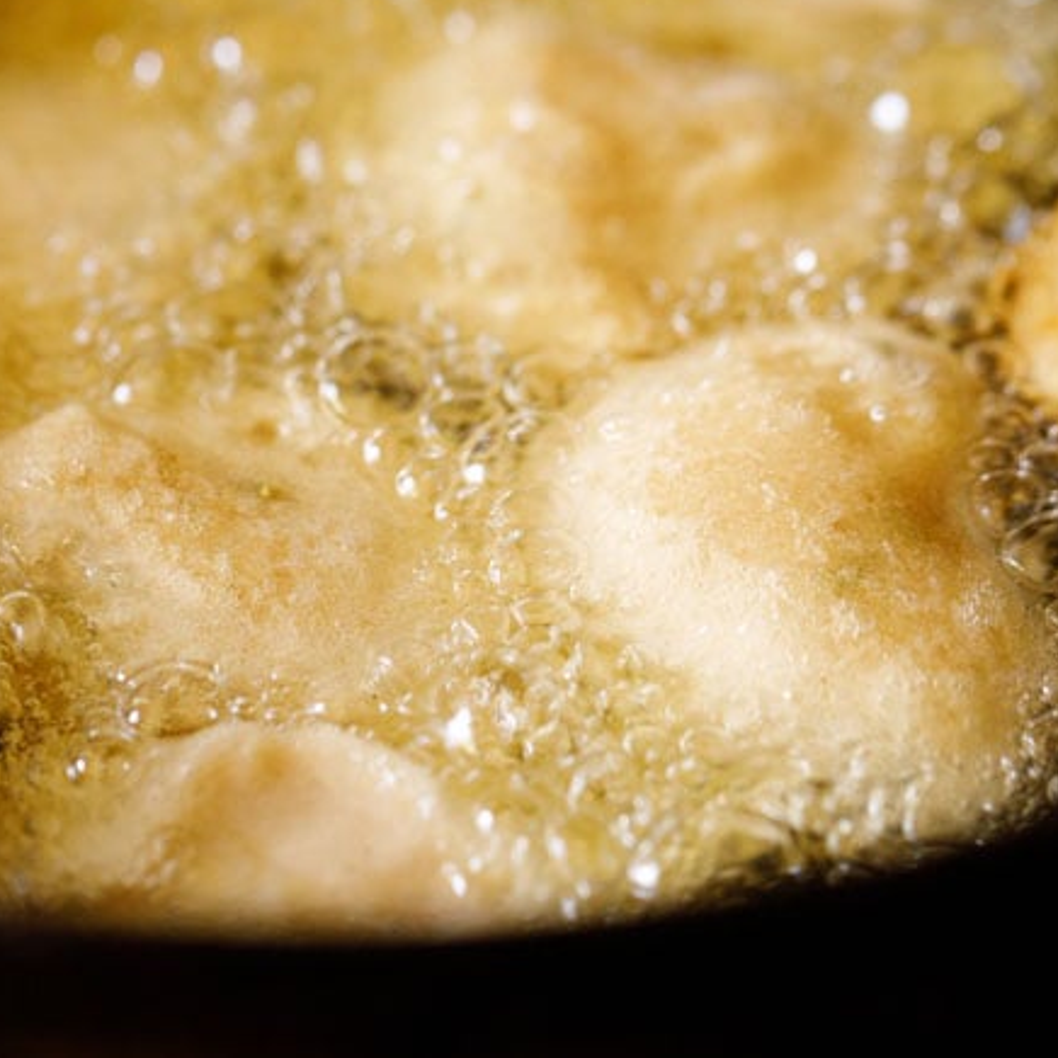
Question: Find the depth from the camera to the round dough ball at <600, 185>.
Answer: 305 millimetres

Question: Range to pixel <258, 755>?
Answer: 258 millimetres

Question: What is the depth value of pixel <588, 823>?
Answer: 259 millimetres

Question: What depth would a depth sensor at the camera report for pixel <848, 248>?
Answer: 308 millimetres

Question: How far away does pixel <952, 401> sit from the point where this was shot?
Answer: 288 millimetres

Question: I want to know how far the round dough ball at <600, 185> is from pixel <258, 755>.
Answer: 87 millimetres

